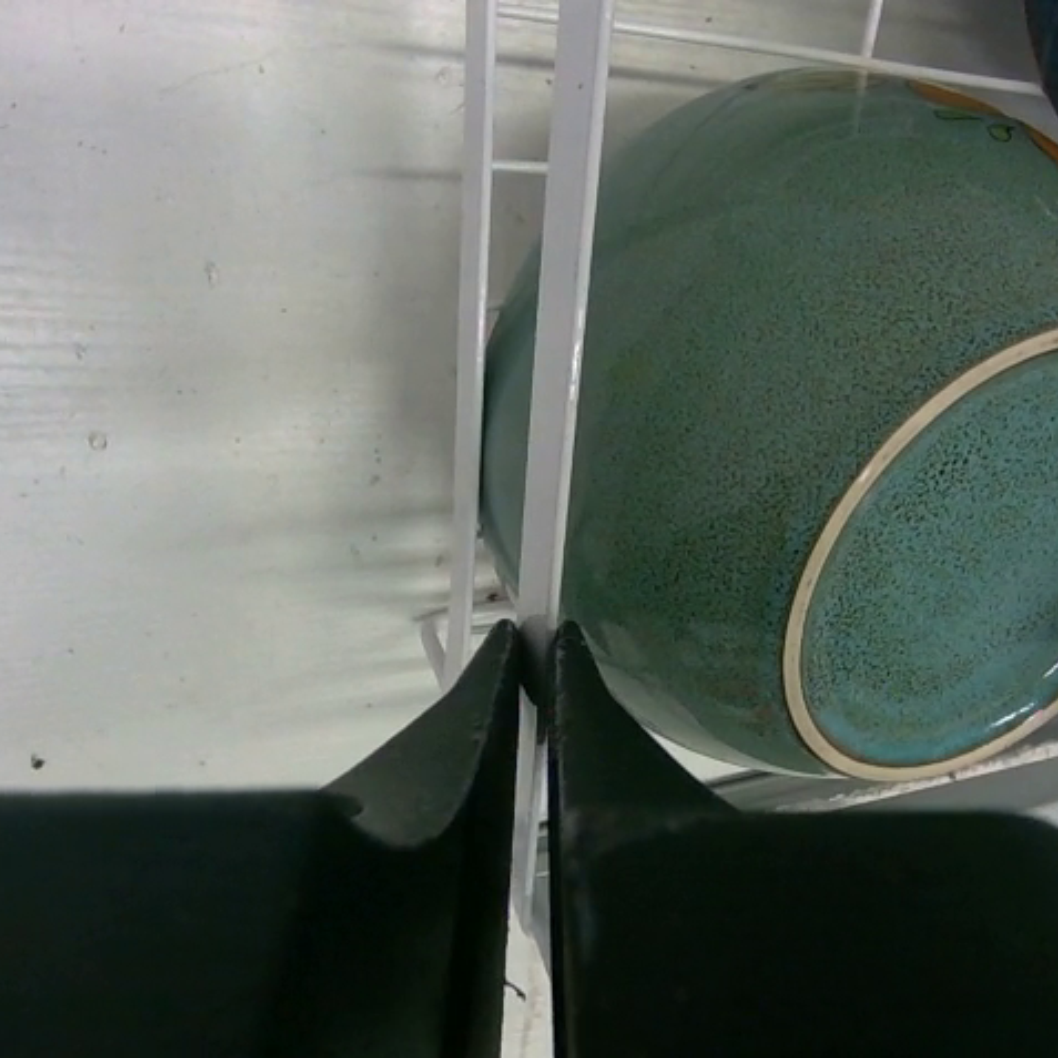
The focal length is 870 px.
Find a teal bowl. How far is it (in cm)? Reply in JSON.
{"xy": [897, 444], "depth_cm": 12.7}
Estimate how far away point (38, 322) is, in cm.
18.6
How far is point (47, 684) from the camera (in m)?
0.223
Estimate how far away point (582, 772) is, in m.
0.087
